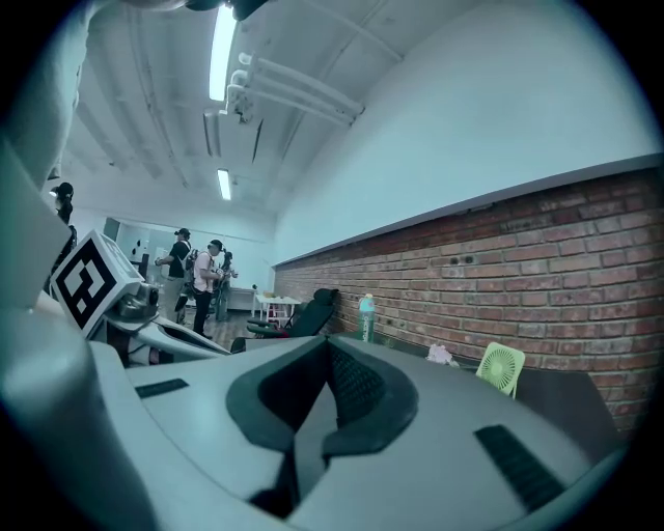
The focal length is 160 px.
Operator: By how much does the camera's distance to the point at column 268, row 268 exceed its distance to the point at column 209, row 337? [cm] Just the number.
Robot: 248
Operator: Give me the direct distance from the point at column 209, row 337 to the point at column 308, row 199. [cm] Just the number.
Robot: 280
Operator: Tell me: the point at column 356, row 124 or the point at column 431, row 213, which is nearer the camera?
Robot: point at column 431, row 213
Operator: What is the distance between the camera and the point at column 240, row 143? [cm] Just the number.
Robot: 172
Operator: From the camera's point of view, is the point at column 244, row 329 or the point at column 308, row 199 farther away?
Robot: point at column 244, row 329
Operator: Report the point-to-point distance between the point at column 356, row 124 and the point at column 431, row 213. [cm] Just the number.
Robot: 142
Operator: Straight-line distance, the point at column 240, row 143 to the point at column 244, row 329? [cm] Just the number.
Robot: 327
